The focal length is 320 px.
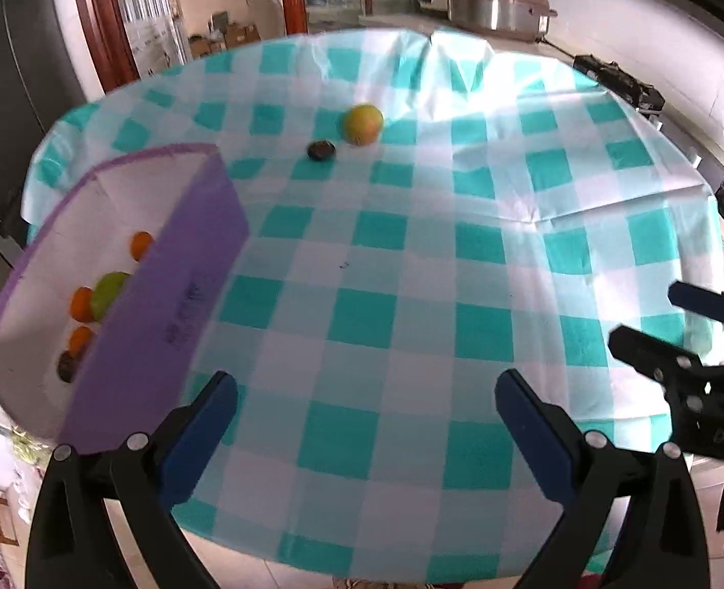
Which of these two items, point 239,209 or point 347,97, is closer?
point 239,209

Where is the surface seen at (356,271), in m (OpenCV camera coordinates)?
(-0.006, -0.023, 0.317)

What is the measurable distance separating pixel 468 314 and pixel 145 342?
0.907ft

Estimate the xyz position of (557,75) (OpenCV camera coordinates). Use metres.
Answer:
(0.320, -0.357, 0.350)

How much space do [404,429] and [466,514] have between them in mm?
88

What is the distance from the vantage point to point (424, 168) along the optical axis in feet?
1.355

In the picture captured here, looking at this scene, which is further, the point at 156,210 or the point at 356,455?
the point at 156,210

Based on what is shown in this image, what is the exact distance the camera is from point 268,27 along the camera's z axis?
1578mm

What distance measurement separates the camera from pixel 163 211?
1.180 ft

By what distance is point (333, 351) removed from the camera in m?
0.269

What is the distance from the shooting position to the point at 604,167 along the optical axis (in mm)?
264

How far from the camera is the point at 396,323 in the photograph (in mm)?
283

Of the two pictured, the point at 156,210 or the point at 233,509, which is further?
the point at 156,210

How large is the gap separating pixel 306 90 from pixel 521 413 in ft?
1.725

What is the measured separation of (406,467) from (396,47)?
1.784 ft

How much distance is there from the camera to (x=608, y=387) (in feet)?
0.753

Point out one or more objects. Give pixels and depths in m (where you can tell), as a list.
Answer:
- dark stove [619,84]
- purple storage box [174,302]: 0.229 m
- yellow-green round fruit [364,124]: 0.419 m
- small dark fruit [321,149]: 0.423 m
- metal cooker [496,7]

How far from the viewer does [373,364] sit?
262 millimetres
